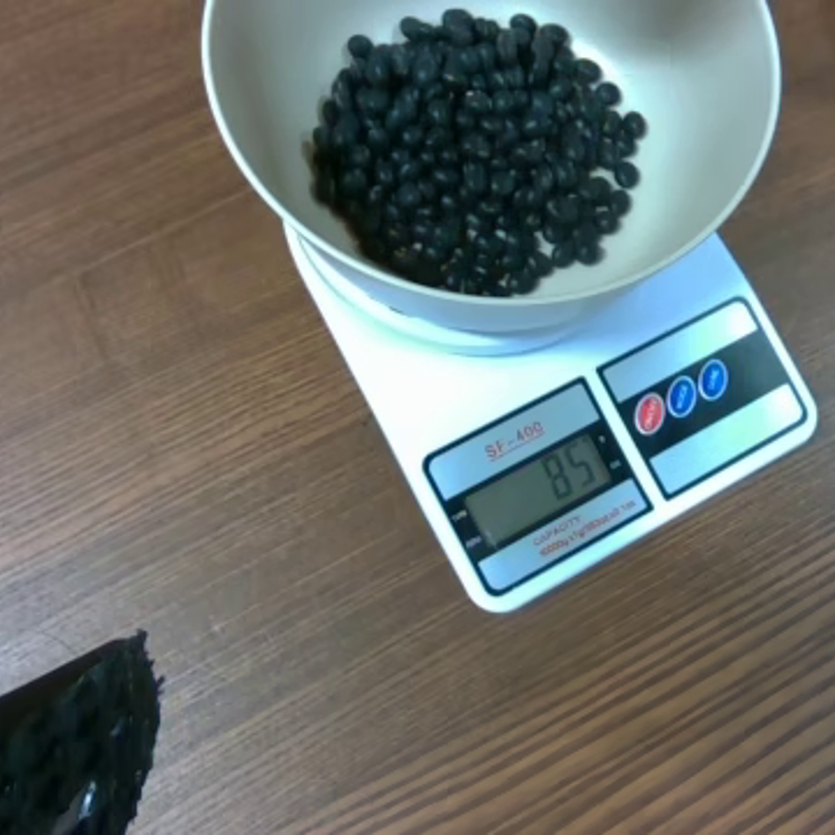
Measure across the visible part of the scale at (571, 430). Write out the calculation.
Actual size ≈ 15.0 cm
Edges: (383, 429), (723, 243)
Size in the image = √((723 − 383)² + (429 − 243)²) = 388 px
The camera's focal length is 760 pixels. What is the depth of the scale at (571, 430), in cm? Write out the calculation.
Distance = focal length × actual size / size in the image = 760 × 15.0 / 388 = 29.4 cm
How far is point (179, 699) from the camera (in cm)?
26.0
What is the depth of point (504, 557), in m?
0.266
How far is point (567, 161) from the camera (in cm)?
27.2
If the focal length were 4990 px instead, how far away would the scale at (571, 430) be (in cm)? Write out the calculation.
Distance = focal length × actual size / size in the image = 4990 × 15.0 / 388 = 192.9 cm
